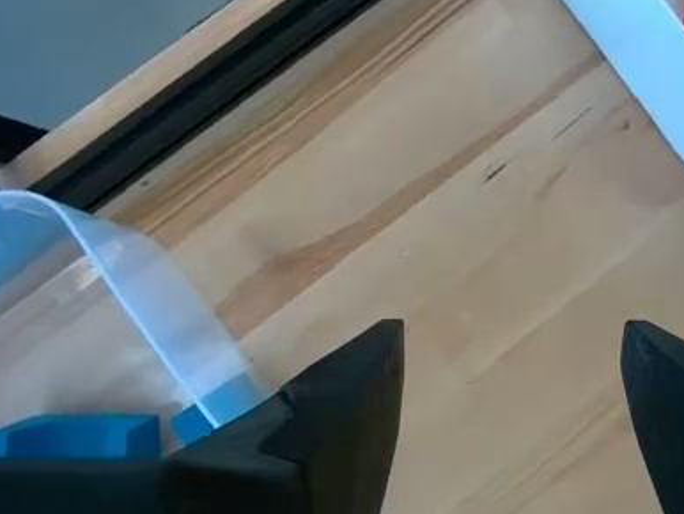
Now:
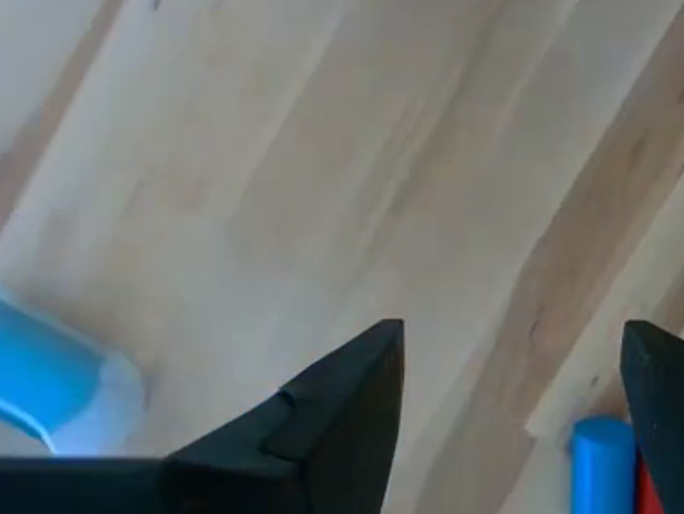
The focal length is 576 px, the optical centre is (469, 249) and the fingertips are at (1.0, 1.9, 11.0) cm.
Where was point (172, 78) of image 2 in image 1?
[476, 242]
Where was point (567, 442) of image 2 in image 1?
out of view
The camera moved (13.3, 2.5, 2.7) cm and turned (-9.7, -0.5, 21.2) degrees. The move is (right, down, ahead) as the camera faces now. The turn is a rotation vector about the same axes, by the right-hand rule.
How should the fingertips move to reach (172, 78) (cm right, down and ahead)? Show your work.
Match in image 1: (476, 242)
Lens distortion: small
With the camera's turn undone = (476, 242) rotated by (9.7, 0.5, -21.2) degrees = (460, 143)
Disparity in x = 460 - 172 = 288 px
Pixels from centre = 460 - 469 = -9 px
Depth = (focal length × move right - pixels from centre × move ahead) / disparity = (576 × 13.3 - (-9) × 2.7) / 288 = (7660.8 - (-24.3)) / 288 = 7685.1 / 288 = 26.7 cm
Right of the camera ≈ -13.9 cm
Down from the camera ≈ -8.0 cm
From the fingertips = (right, down, depth) - fingertips = (-13.9, -8.0, 26.7) - (1.0, 1.9, 11.0) = (-14.9, -9.9, 15.7) cm
Between the fingers? no
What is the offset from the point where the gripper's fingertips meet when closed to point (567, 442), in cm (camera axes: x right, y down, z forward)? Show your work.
Match in image 1: out of view, so can't triangulate
Depth ≈ 29.6 cm
Right of the camera = (x - centre x) × depth / focal length = (567 - 469) × 29.6 / 576 = 5.0 cm
Down from the camera = (y - centre y) × depth / focal length = (442 - 249) × 29.6 / 576 = 9.9 cm
From the fingertips = (right, down, depth) - fingertips = (5.0, 9.9, 29.6) - (1.0, 1.9, 11.0) = (4.0, 8.0, 18.6) cm
Between the fingers? no
